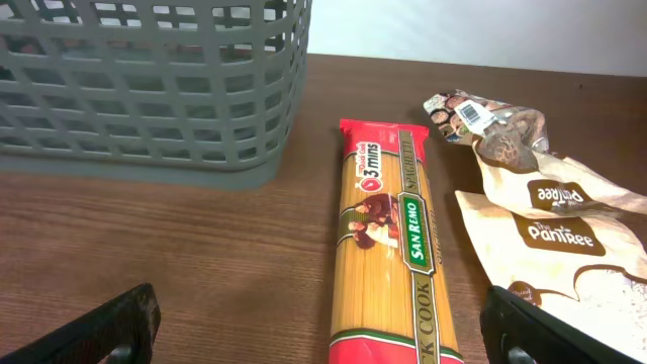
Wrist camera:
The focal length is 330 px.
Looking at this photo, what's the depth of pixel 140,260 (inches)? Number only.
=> 10.5
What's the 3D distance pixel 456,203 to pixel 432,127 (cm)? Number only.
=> 13.5
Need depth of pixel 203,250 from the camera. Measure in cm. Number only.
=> 27.6
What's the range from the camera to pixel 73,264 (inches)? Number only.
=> 10.3
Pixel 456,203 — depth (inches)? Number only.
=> 12.8
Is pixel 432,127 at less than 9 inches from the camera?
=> no
